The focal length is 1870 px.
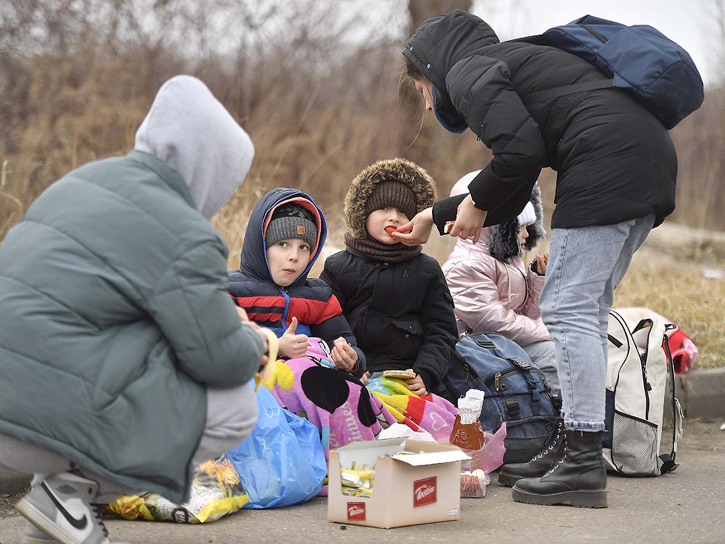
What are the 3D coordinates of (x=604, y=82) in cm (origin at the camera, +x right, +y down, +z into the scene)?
(93, -73, 717)

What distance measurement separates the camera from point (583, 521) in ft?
22.1

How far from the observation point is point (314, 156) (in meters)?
18.8

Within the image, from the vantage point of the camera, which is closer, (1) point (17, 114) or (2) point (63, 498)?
(2) point (63, 498)

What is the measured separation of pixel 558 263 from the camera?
7.22 m

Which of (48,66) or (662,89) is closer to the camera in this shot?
(662,89)

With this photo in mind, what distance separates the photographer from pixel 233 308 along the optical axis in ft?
16.1

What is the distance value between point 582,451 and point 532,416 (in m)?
1.39

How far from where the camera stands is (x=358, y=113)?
21610mm

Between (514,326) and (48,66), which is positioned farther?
(48,66)

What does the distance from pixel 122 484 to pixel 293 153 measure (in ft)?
45.4

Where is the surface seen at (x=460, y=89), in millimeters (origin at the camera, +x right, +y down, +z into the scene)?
(370, -690, 7104)

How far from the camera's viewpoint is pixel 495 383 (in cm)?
870

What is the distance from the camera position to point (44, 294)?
4733mm

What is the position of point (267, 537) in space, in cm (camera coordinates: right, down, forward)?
(-32, 88, 620)

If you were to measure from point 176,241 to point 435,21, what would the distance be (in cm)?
322

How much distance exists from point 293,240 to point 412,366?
1.04 meters

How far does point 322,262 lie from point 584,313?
589 centimetres

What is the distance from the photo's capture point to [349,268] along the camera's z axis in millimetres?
9016

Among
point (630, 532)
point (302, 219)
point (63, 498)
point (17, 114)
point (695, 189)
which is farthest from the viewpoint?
point (695, 189)

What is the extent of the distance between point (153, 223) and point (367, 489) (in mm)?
2006

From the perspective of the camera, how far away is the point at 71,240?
4.81 metres

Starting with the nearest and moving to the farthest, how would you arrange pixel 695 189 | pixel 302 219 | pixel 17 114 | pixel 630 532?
pixel 630 532, pixel 302 219, pixel 17 114, pixel 695 189
